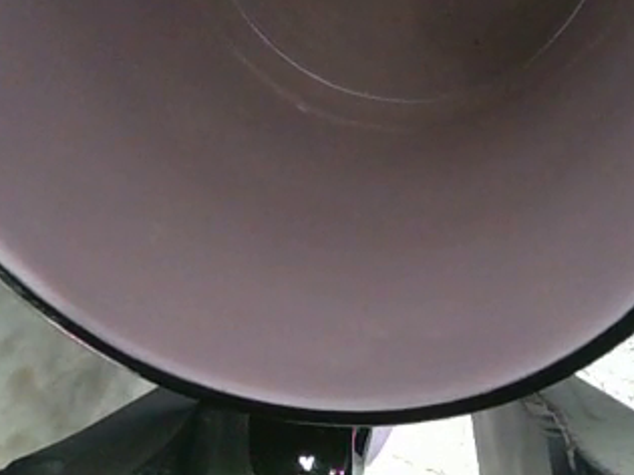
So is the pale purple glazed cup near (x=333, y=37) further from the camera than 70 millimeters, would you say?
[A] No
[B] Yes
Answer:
[B] Yes
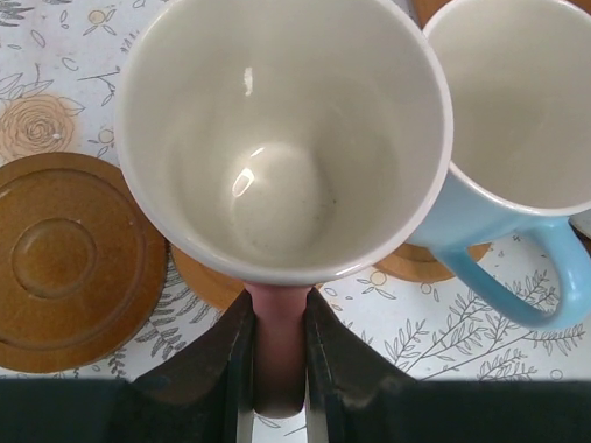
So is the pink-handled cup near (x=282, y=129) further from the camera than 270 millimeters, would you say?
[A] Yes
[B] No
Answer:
[B] No
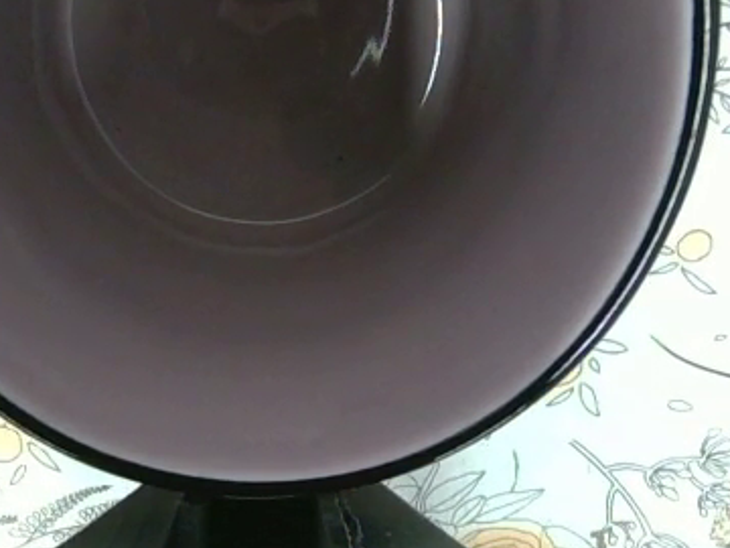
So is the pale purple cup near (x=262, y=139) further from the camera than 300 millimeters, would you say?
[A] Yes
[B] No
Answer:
[B] No
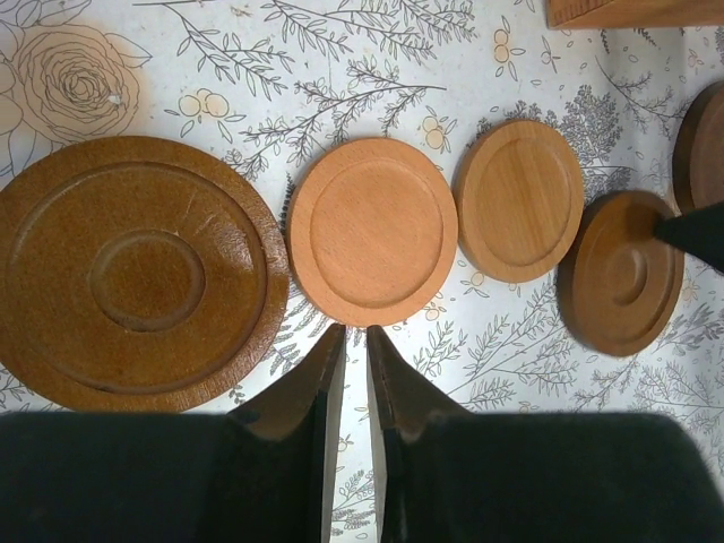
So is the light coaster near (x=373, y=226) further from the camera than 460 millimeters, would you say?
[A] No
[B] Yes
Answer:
[A] No
